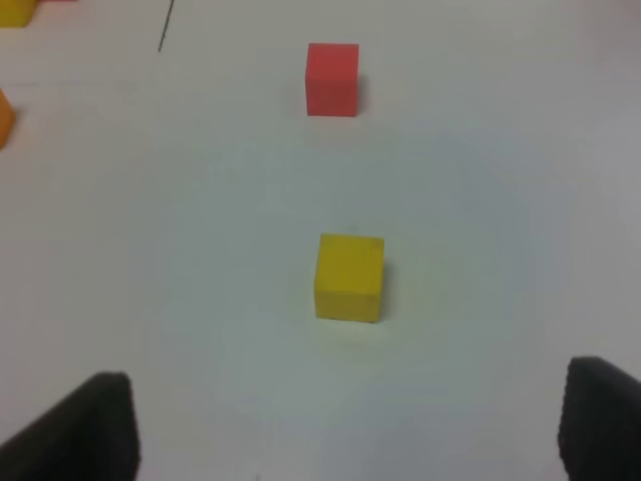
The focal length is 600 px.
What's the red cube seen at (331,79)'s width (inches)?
About 1.6in.
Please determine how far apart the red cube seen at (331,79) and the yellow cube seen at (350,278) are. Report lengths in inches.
About 7.1in.
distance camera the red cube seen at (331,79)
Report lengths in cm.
About 46.6cm.
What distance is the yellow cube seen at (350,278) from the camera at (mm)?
About 361mm.
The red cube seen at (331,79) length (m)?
About 0.056m.
